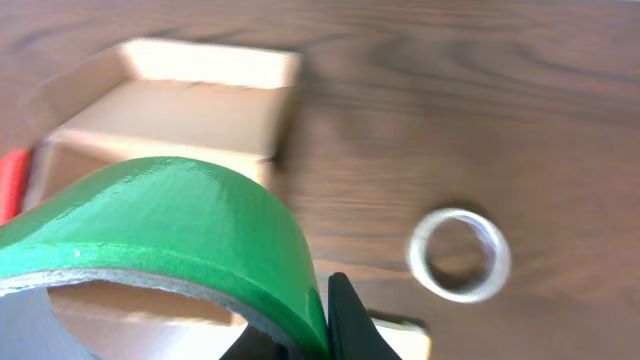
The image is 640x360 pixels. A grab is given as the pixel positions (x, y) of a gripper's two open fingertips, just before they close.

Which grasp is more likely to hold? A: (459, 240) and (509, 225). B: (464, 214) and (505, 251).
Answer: A

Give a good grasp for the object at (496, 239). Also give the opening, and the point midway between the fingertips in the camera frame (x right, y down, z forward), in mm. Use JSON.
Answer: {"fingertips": [[467, 235], [481, 211]], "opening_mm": 31, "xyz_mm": [169, 48, 347]}

